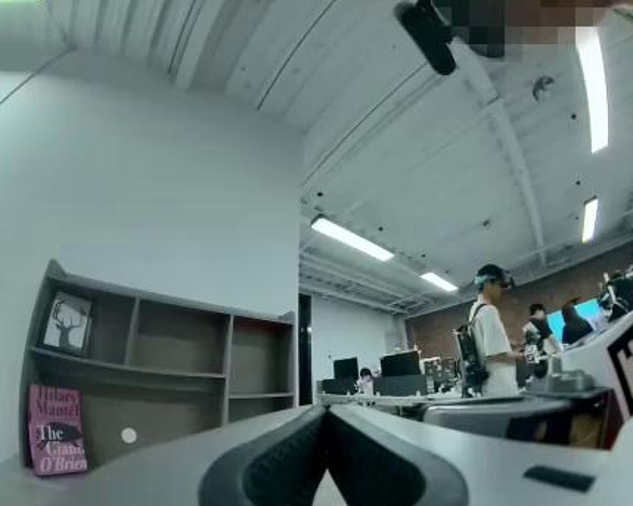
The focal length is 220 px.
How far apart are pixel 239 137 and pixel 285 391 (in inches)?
58.98

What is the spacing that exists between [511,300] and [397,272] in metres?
2.478

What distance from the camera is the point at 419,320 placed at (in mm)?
4730

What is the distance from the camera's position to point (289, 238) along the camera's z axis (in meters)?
1.232

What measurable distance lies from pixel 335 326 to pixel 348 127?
10.939 ft

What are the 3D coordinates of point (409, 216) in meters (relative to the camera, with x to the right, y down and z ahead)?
(1.175, -0.494, 2.717)

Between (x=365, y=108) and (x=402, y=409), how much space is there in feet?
12.027

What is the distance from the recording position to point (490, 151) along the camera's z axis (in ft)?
6.018

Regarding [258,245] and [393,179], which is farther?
[393,179]

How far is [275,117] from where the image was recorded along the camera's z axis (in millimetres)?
1749

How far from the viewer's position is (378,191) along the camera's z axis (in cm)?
238.5

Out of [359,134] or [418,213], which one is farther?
[418,213]

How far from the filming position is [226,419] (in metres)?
0.540

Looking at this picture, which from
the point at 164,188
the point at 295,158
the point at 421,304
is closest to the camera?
the point at 164,188

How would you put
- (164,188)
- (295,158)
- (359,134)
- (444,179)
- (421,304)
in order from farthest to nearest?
1. (421,304)
2. (444,179)
3. (359,134)
4. (295,158)
5. (164,188)

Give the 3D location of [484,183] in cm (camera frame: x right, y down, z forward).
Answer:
(189.7, -86.2, 216.7)

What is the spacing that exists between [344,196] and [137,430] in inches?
99.52

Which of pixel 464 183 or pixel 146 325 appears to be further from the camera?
pixel 464 183

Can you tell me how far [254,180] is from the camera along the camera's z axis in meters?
1.280

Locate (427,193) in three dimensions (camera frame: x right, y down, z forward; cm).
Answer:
(125.6, -70.9, 239.4)

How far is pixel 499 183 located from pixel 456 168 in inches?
25.55

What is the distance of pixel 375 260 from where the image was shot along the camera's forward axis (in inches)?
139.09

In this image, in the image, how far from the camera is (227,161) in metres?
1.228
